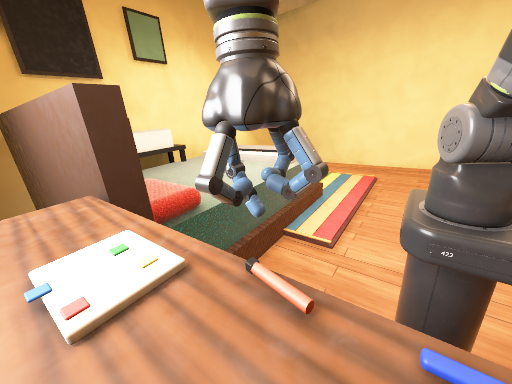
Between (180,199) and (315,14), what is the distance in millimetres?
4456

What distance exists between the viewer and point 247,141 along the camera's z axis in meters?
4.388

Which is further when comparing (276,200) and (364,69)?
(364,69)

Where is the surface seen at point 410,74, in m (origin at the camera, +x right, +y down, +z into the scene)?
(2.406, -1.830, 3.417)

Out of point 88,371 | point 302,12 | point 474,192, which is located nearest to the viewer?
point 88,371

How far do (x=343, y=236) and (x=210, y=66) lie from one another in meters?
3.126

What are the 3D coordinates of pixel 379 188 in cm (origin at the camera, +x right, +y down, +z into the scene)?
(168.1, -4.8, 298.7)

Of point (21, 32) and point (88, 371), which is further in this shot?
point (21, 32)

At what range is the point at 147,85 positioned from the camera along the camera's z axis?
8.812ft

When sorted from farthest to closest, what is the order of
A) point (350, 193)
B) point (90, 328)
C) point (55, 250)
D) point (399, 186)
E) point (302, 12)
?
1. point (302, 12)
2. point (399, 186)
3. point (350, 193)
4. point (55, 250)
5. point (90, 328)

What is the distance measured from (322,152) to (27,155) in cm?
435.4

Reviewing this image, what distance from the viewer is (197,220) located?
1262 millimetres

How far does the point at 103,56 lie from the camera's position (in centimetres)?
228.9

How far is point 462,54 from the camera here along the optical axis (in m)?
3.034

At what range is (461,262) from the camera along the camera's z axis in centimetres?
40.9

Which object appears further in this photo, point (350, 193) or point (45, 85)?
point (350, 193)

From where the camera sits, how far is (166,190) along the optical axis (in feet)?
4.142

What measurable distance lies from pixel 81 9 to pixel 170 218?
239.1 cm

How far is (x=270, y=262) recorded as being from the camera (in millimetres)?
1680

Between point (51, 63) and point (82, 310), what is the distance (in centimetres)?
267.4

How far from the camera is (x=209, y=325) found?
10.21 inches

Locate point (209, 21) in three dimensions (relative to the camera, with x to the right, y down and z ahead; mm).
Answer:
(-692, -2537, 3266)

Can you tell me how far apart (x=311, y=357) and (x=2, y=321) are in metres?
0.392
